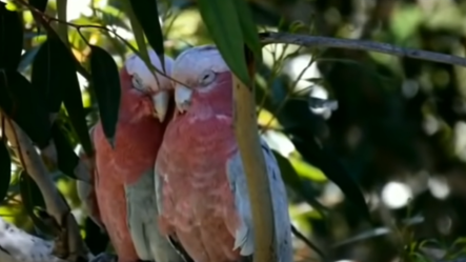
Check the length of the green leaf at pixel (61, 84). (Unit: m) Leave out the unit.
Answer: 0.100
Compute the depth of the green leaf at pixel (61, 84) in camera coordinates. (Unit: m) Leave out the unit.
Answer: 1.422
